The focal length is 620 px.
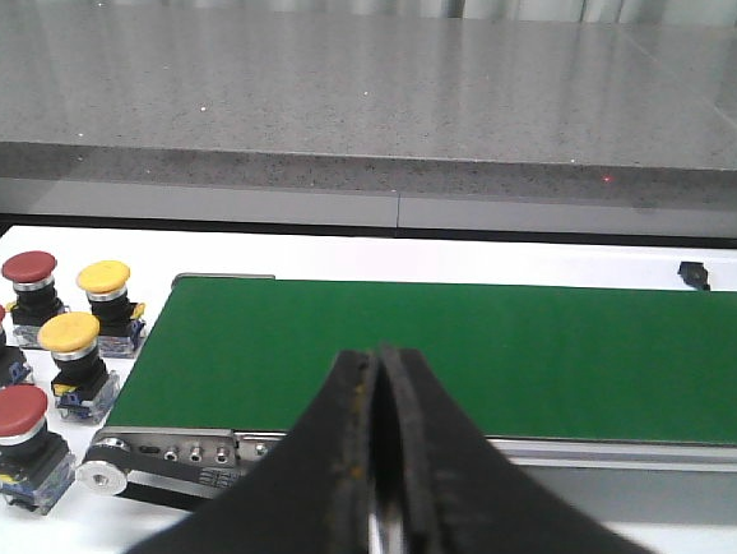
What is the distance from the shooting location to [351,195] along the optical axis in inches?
25.52

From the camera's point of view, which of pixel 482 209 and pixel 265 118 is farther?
pixel 265 118

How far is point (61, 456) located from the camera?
15.82 inches

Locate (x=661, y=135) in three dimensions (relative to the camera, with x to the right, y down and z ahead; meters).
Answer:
(0.314, -0.151, 0.666)

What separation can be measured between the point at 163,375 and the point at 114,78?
538 mm

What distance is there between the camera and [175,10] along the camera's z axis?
1.116 metres

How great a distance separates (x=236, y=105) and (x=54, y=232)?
0.241 metres

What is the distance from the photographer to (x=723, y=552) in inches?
15.05

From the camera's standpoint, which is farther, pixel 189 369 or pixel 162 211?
pixel 162 211

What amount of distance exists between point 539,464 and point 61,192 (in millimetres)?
551

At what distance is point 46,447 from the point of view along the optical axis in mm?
391

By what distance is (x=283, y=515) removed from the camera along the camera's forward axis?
0.067 metres

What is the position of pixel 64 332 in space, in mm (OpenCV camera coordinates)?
(-203, 37, 426)

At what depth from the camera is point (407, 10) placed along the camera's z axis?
1148mm

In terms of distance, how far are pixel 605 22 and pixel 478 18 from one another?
0.745ft

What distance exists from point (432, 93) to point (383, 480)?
2.352 feet

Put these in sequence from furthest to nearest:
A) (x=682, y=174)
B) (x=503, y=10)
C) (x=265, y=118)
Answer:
(x=503, y=10) → (x=265, y=118) → (x=682, y=174)

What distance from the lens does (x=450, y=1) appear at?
3.699ft

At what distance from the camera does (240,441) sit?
366 millimetres

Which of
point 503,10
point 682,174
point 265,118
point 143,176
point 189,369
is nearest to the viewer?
point 189,369

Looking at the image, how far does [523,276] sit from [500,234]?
72 mm

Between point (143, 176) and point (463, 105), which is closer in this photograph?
point (143, 176)

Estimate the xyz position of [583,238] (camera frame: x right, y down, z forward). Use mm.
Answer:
(229, -42, 665)
